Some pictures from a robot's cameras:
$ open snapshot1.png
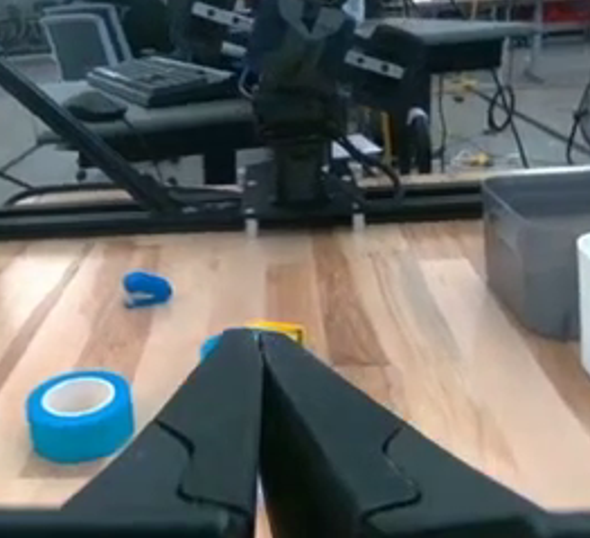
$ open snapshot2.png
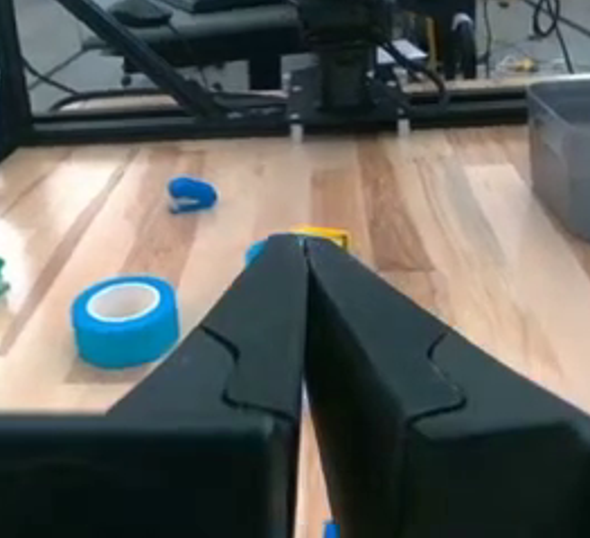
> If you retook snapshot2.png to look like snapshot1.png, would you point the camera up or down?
up
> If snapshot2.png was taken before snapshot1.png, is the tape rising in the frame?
no
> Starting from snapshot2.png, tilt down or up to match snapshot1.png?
up
